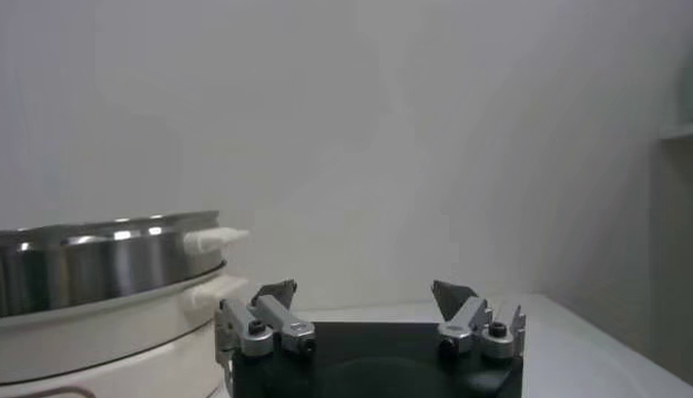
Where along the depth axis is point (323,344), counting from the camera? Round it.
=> The depth is 15 cm.
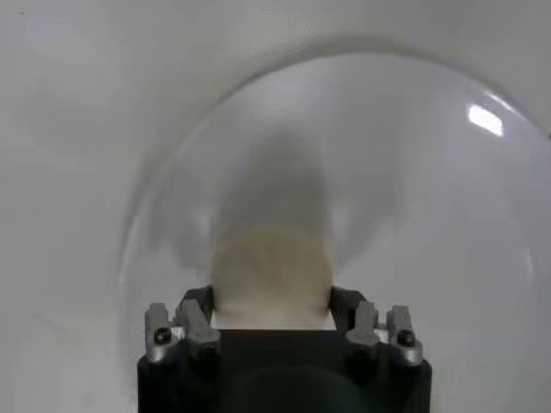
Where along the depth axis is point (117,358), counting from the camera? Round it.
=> The depth is 24 cm.
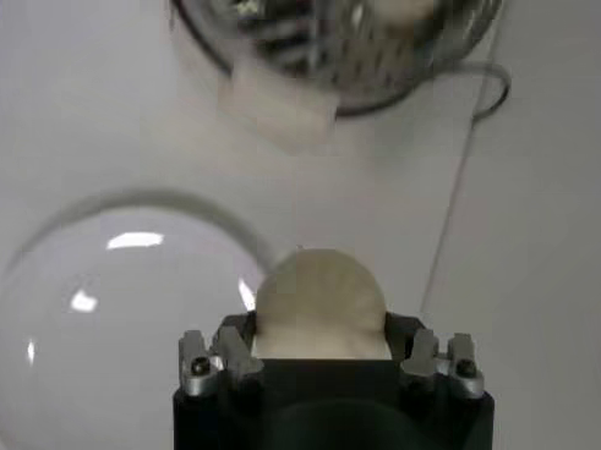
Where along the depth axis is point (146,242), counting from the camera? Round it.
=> The depth is 45 cm.
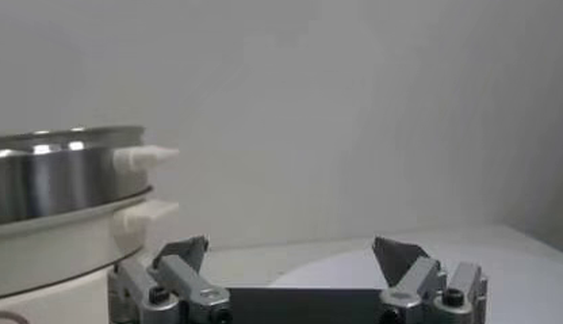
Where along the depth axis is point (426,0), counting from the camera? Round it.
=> The depth is 76 cm.
